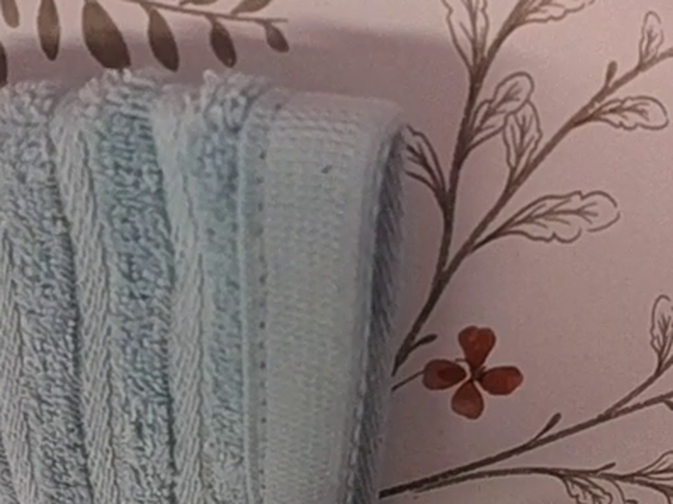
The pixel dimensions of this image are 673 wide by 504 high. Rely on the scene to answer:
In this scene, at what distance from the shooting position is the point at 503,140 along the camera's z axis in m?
0.08

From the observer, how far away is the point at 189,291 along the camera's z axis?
76 millimetres

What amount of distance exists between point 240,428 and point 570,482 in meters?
0.06

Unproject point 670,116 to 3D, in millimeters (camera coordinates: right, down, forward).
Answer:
(51, -22, 77)

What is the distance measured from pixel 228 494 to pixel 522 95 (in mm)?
74

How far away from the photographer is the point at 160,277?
0.08 meters

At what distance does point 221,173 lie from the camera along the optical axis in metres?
0.07

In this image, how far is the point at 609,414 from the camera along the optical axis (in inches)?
3.32

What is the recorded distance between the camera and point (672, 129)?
78 mm

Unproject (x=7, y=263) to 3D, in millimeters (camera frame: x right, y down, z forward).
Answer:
(-48, 1, 75)

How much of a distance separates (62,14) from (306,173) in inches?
1.91

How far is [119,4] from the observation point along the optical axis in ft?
0.25

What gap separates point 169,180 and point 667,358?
0.08 metres

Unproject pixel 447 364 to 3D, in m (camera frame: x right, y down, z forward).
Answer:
(0.017, 0.016, 0.084)

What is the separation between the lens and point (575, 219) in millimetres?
80

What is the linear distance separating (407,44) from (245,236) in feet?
0.11

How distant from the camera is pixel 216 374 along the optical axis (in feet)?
0.26
